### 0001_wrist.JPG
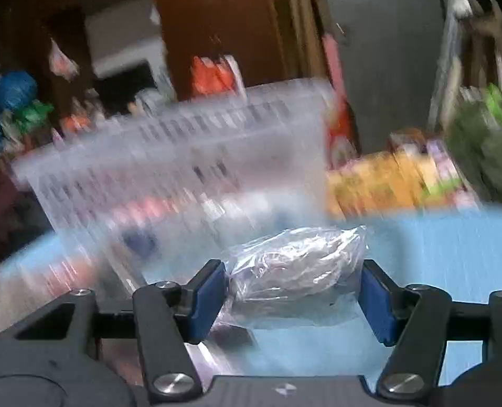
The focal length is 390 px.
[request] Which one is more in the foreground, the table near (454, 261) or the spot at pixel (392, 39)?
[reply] table near (454, 261)
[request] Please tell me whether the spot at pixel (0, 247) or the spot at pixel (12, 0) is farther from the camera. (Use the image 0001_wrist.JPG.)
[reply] spot at pixel (12, 0)
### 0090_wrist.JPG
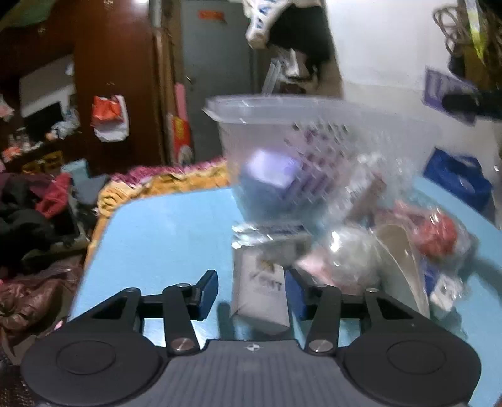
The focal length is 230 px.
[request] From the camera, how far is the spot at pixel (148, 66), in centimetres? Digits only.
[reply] 165.7
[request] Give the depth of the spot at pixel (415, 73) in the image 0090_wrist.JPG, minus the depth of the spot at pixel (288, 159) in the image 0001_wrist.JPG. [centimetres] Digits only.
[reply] 34.4
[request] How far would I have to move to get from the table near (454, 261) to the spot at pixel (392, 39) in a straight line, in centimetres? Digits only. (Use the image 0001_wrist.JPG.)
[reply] 252.7
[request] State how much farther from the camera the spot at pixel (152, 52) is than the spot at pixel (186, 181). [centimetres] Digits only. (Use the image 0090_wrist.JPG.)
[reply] 62.1
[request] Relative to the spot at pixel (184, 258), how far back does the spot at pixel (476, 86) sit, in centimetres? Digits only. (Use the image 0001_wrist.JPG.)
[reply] 107.5
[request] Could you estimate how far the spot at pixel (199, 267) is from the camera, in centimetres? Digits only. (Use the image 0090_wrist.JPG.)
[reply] 19.9
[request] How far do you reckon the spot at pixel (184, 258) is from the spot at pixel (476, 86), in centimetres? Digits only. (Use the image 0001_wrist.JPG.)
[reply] 154.0
